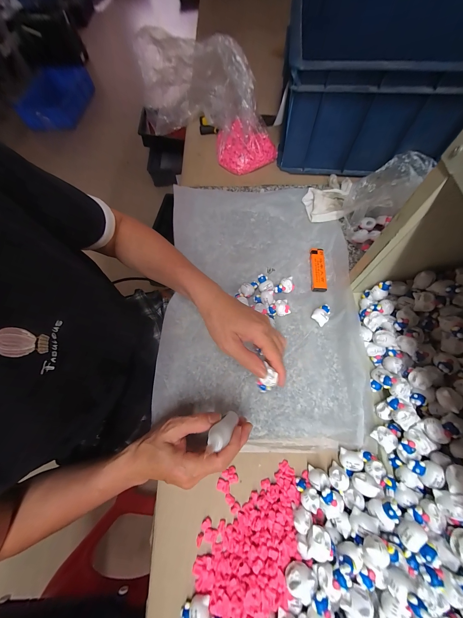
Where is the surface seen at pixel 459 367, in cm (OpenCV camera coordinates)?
(26.9, 6.9, 26.0)

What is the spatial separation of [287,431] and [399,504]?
0.433 feet

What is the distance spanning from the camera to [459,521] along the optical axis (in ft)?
0.699

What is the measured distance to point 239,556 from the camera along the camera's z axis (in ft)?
0.803

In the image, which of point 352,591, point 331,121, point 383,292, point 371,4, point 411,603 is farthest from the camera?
point 371,4

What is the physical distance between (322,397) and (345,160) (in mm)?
456

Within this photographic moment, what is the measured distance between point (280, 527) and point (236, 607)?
0.263 ft

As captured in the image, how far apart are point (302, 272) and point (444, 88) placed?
0.335m

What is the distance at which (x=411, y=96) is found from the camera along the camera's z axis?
0.342 m

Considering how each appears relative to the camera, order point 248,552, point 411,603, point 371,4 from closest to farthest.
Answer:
1. point 411,603
2. point 248,552
3. point 371,4

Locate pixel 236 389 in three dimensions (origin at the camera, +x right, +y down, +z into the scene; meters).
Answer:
(0.008, 0.118, 0.326)

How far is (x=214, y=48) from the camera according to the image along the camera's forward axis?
1.341ft

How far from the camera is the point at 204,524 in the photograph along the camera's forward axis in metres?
0.261

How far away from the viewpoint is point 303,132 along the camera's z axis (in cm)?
41.4

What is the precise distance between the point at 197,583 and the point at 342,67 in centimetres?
68.3

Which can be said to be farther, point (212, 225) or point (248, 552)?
point (212, 225)

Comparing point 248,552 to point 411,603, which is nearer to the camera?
point 411,603

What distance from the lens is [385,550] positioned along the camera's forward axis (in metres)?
0.209

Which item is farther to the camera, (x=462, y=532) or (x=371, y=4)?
(x=371, y=4)

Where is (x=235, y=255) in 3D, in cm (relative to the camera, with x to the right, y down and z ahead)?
(0.7, -9.8, 40.6)

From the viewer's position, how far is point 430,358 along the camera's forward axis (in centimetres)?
28.1

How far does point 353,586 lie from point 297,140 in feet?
2.078

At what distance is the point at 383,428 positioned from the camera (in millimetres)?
274
